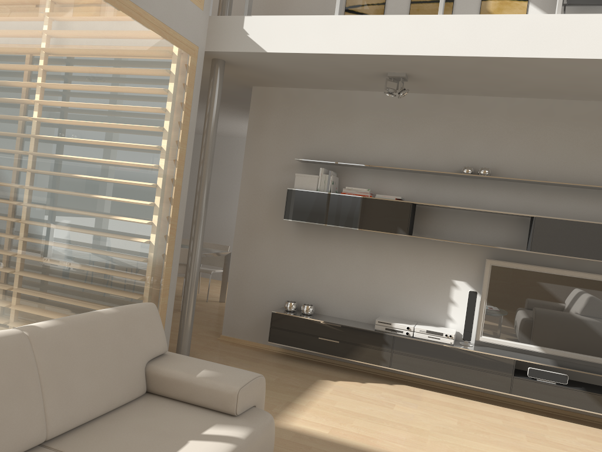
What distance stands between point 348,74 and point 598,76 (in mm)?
1945

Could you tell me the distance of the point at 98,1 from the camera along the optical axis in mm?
3234

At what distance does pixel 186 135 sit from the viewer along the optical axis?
4.35m

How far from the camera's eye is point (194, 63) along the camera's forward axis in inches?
170

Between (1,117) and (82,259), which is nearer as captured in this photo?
(1,117)

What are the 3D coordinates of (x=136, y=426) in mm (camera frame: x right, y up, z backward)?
(-709, -864, -2250)

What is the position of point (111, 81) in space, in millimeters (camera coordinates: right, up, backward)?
(-1247, 949, -3430)

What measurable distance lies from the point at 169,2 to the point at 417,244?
9.70 feet

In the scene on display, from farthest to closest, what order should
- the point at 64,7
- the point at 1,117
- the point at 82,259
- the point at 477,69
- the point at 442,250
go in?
1. the point at 442,250
2. the point at 477,69
3. the point at 82,259
4. the point at 64,7
5. the point at 1,117

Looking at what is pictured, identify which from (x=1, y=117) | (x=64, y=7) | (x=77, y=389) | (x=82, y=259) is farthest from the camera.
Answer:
(x=82, y=259)

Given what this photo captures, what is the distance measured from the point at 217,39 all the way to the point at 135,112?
115 cm

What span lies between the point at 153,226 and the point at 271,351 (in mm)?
1971

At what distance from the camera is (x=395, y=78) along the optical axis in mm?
4433

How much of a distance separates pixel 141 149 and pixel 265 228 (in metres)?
1.88

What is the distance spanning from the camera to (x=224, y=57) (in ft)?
15.0

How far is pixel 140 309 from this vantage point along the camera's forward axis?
2.71m

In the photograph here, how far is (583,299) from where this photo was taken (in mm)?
4374

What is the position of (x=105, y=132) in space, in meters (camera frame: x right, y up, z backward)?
(-1.29, 0.62, -3.44)

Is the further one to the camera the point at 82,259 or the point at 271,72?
the point at 271,72

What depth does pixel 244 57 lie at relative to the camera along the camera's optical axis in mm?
4481

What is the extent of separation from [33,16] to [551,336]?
4443 mm

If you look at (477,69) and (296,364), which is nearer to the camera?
(477,69)

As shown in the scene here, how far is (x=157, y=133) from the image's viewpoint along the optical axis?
13.0 ft
